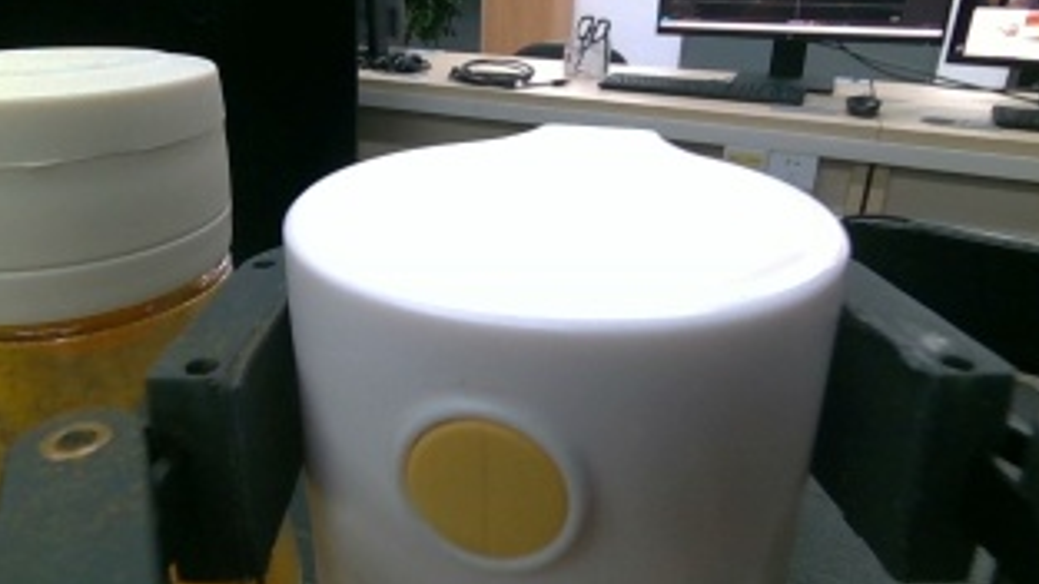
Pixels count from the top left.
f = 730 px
What's the spatial distance between the round yellow button seen at column 486, row 486 and the white container seen at column 562, row 283?
About 2cm
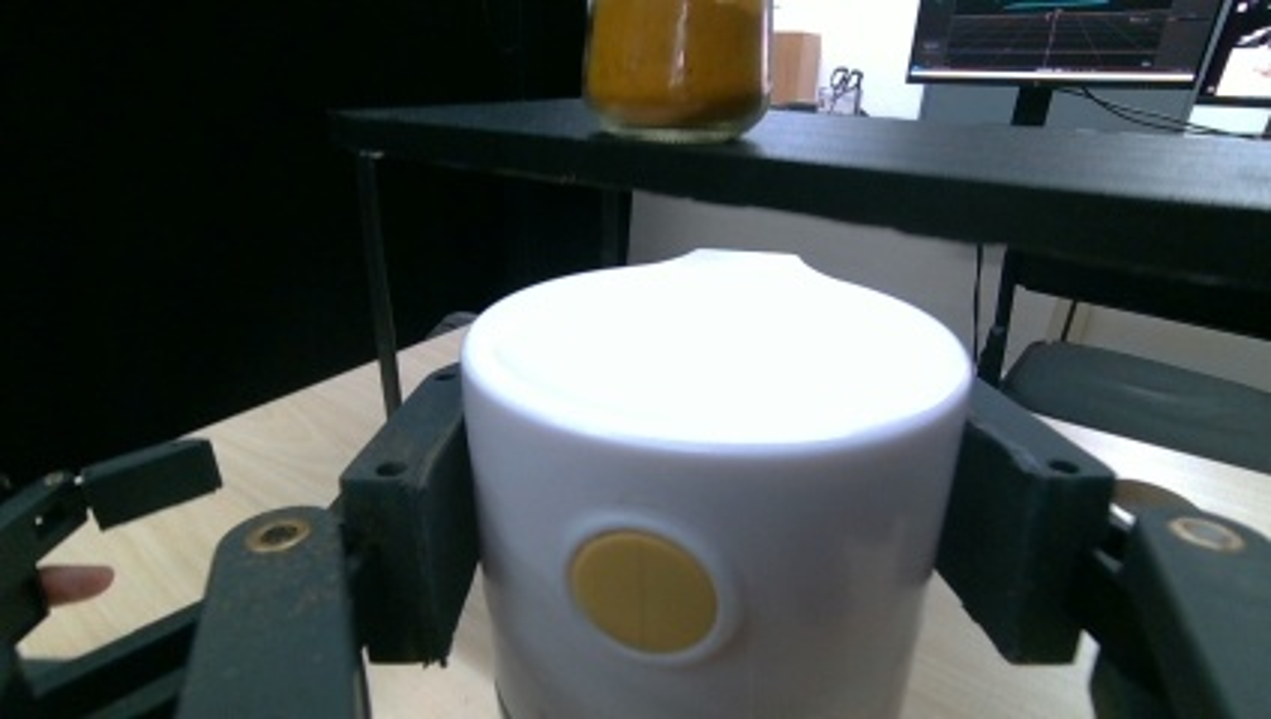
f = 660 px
What's the spatial distance between the round yellow button seen at column 642, row 585 and the white container seen at column 717, row 396?
About 2cm
